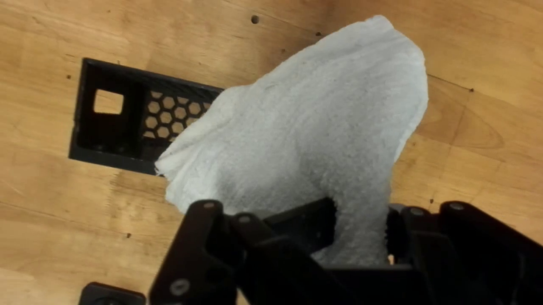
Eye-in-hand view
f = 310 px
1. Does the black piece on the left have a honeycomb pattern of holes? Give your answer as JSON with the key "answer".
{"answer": "yes"}
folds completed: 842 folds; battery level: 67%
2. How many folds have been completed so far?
842 folds
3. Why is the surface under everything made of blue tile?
It isn't blue tile; the surface is light brown wood.
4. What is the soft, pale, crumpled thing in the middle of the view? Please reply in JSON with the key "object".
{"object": "white cloth"}
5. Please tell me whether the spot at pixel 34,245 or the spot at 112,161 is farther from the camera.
Looks like the spot at pixel 34,245.
